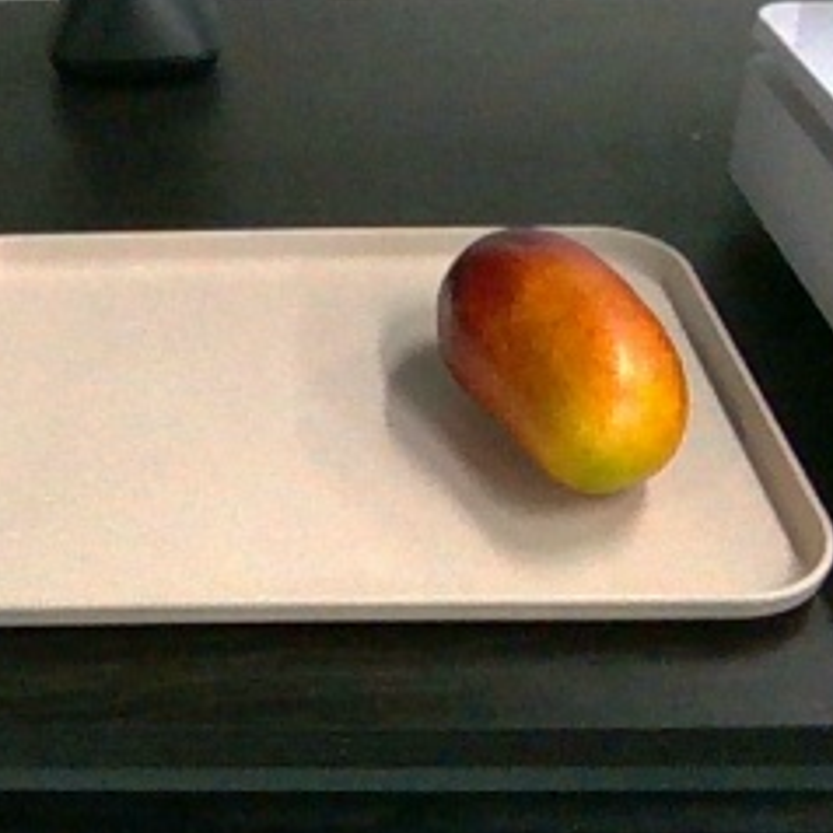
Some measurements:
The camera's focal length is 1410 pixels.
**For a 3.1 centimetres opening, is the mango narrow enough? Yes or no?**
no

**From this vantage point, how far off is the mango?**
44.0 centimetres

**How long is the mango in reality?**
9.8 centimetres

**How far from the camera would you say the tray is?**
48.9 centimetres

